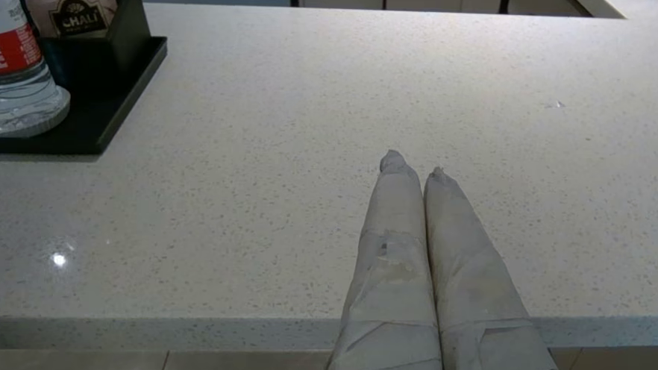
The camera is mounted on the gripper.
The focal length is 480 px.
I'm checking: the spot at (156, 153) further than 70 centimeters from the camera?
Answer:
No.
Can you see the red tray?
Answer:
No.
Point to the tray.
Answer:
(124, 92)
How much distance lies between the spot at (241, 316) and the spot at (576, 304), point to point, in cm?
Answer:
23.7
